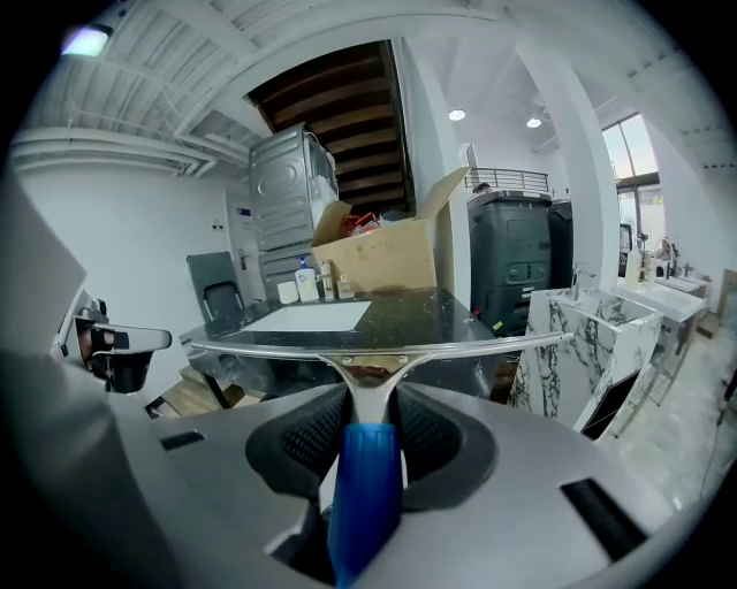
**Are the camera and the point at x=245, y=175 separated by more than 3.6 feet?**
yes

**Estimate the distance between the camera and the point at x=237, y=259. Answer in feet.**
7.7

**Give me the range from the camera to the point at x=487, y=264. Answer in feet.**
3.2

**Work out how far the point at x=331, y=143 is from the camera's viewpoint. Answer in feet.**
5.3

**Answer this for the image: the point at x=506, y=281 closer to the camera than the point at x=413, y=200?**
yes

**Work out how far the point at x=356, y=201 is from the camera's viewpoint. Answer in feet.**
7.9

